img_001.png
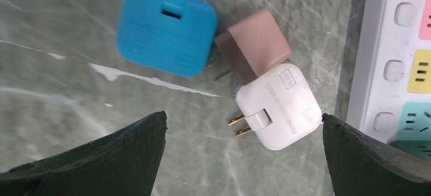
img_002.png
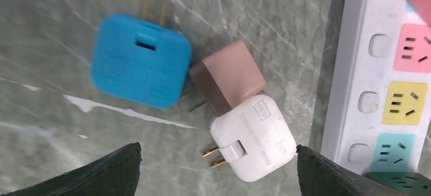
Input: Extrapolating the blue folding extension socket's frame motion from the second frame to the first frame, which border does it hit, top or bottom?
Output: top
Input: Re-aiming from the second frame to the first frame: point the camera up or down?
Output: down
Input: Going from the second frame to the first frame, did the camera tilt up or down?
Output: down
